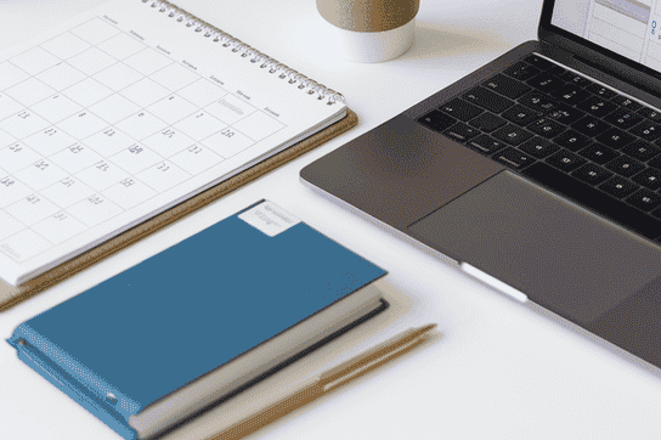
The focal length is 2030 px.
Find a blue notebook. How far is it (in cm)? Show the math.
Position in the image: (202, 321)
Opposite edges: (45, 376), (369, 263)
Span in pixels = √((369 − 45)² + (376 − 263)²) = 343 px
Real span ≈ 20.2 cm
Distance = focal length × real span / span in pixels = 2030 × 20.2 / 343 = 119.6 cm
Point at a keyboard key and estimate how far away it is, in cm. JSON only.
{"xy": [598, 201], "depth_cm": 129.3}
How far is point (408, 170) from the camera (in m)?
1.320
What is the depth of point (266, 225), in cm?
125.9
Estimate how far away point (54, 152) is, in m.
1.321
